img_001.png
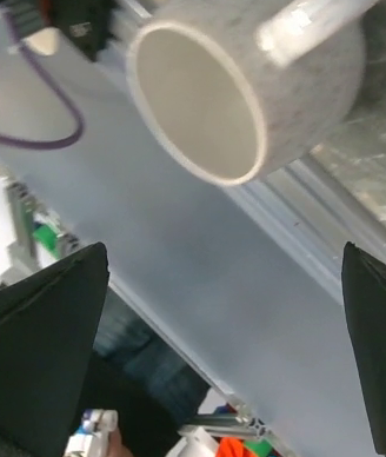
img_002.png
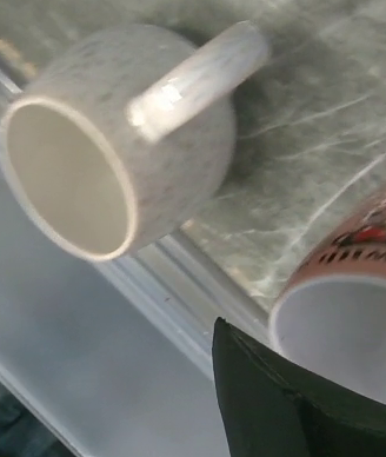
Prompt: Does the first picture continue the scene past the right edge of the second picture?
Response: no

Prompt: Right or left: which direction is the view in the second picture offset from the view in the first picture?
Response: right

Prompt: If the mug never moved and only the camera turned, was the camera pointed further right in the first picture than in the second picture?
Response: no

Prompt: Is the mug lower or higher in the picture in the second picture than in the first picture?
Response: lower

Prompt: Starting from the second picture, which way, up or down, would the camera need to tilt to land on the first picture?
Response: down

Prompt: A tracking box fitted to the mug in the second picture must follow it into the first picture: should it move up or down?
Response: up

